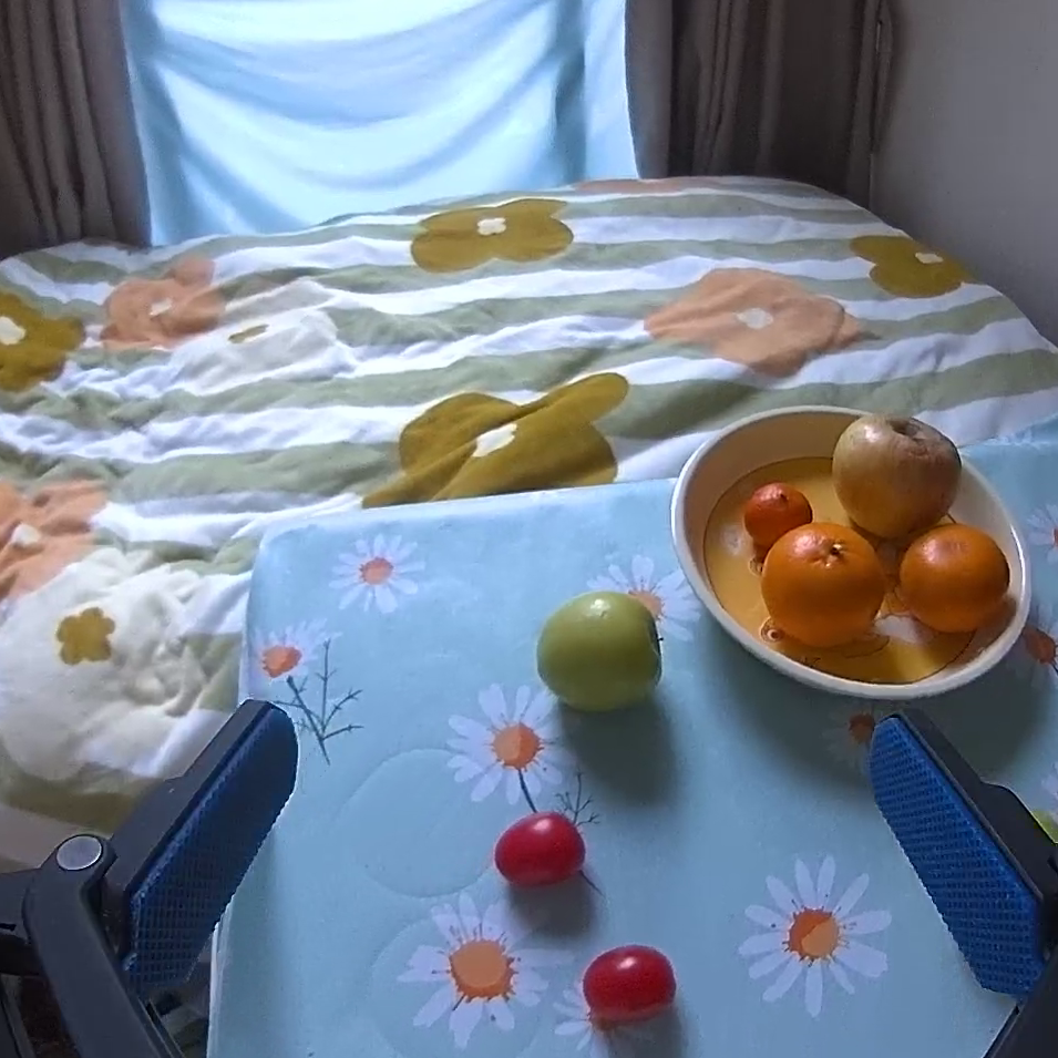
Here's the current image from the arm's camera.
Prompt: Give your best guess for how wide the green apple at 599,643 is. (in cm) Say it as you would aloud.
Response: five centimetres

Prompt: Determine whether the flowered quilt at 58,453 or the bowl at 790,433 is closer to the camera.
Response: the bowl

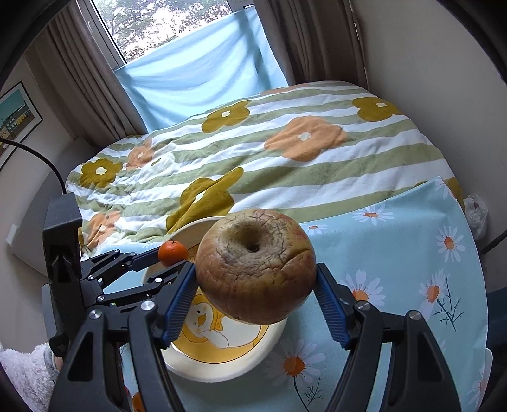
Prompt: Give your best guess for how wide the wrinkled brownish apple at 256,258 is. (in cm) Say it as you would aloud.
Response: six centimetres

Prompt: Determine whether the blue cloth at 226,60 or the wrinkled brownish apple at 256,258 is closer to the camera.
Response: the wrinkled brownish apple

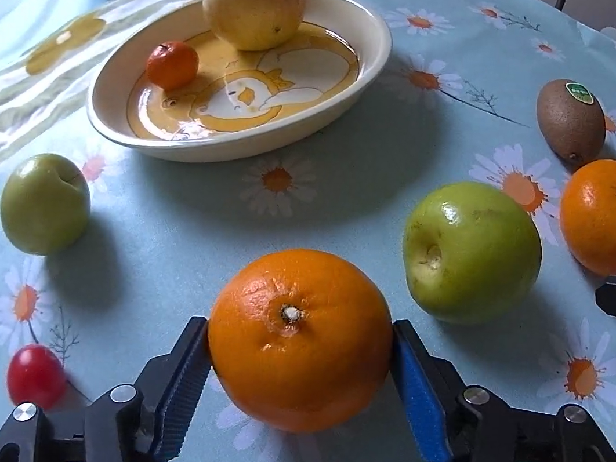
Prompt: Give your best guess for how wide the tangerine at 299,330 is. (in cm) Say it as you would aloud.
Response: five centimetres

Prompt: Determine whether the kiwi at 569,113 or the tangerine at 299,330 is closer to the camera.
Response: the tangerine

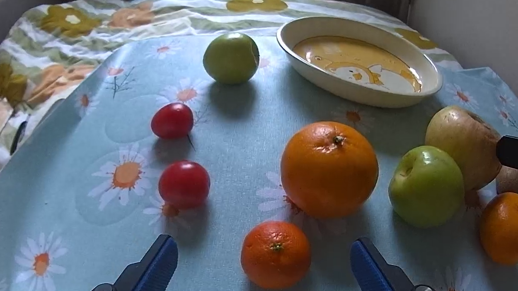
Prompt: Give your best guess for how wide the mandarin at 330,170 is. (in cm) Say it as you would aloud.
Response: six centimetres

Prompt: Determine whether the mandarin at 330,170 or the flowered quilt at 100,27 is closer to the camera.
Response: the mandarin

